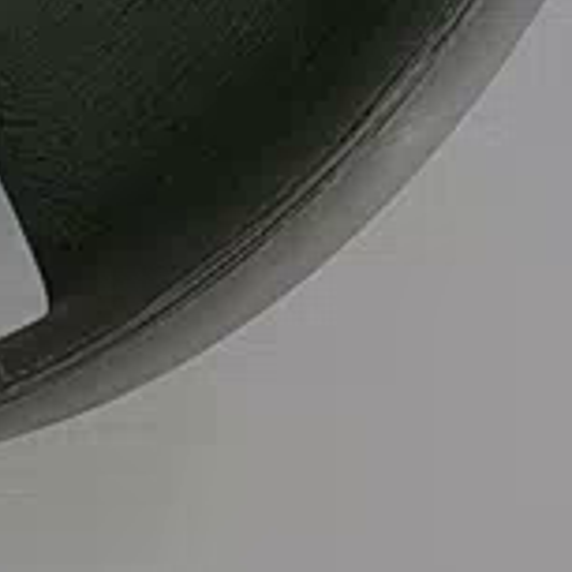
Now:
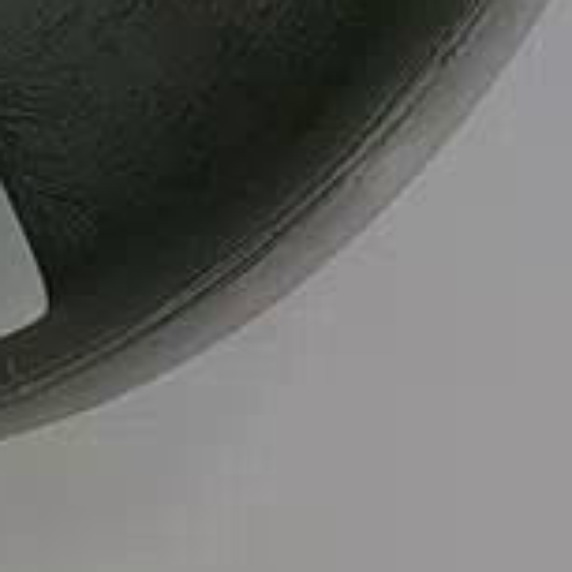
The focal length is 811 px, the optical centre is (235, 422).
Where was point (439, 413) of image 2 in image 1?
[390, 402]
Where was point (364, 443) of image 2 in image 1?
[331, 429]
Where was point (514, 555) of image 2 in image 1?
[456, 515]
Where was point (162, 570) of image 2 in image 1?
[168, 544]
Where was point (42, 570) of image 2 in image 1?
[65, 550]
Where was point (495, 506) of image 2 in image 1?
[439, 476]
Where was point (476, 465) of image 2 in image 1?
[422, 443]
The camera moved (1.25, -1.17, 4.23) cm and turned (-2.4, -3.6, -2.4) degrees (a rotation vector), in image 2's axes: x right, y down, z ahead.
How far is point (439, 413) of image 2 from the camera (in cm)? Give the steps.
In image 1: (390, 402)
Lens distortion: small
Corrected for the turn = (390, 402) rotated by (2.4, 3.6, 2.4) degrees = (445, 375)
Disparity in y = 375 - 413 = -38 px
Pixels from centre = 375 - 422 = -47 px
Depth = (focal length × move down - pixels from centre × move ahead) / disparity = (811 × (-1.17) - (-47) × 4.23) / (-38) = (-948.87 - (-198.81)) / (-38) = -750.06 / (-38) = 19.7 cm
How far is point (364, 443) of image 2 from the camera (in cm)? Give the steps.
In image 1: (331, 429)
Lens distortion: small
Corrected for the turn = (331, 429) rotated by (2.4, 3.6, 2.4) degrees = (384, 400)
Disparity in y = 400 - 443 = -43 px
Pixels from centre = 400 - 422 = -22 px
Depth = (focal length × move down - pixels from centre × move ahead) / disparity = (811 × (-1.17) - (-22) × 4.23) / (-43) = (-948.87 - (-93.06)) / (-43) = -855.81 / (-43) = 19.9 cm
